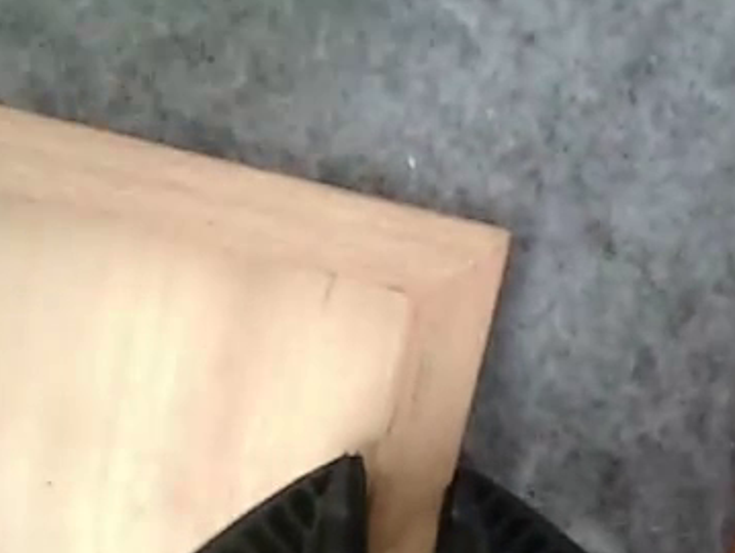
Where along the depth axis is the spot at pixel <187, 21>, counting from the camera? Tell me briefly.
Close to 4.8 inches.

what is distance between the spot at pixel <496, 408> and the spot at pixel <351, 37>
Tell me briefly.
I'd say 2.0 inches.

Distance between the spot at pixel <633, 304> and the spot at pixel <357, 353> please
Tell me briefly.
Somewhere around 1.4 inches.

How far away from the viewer does the spot at pixel <357, 353> sit? Tell me briefly.
Around 4.7 inches.

Say the depth of the spot at pixel <496, 408>. Tell me briefly.
Around 4.7 inches.

Tell me the distance from the viewpoint to the spot at pixel <410, 324>. Tell me briefly.
Maybe 4.6 inches.

distance camera the spot at pixel <404, 363>
Tell me briefly.
Around 4.6 inches.

